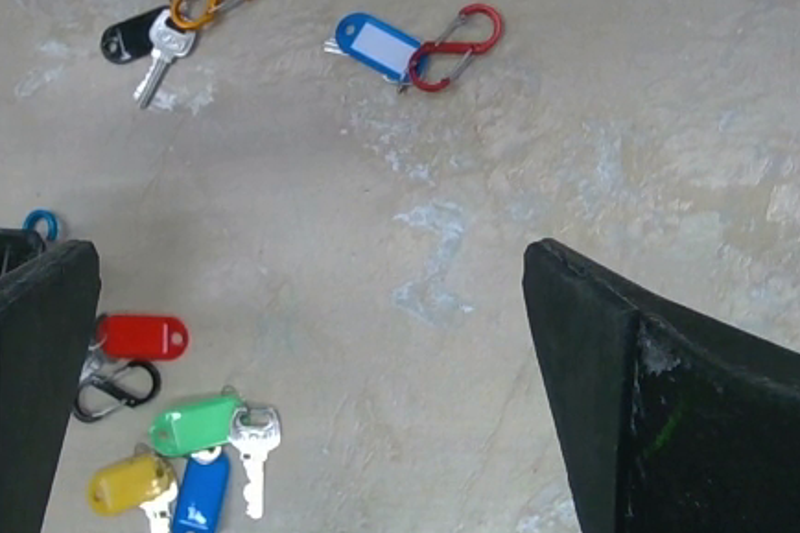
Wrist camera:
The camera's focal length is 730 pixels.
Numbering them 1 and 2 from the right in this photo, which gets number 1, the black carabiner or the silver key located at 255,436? the silver key
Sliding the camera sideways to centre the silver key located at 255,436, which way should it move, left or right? left
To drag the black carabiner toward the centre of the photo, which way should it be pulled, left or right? right
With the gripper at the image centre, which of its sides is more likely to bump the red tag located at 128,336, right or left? left
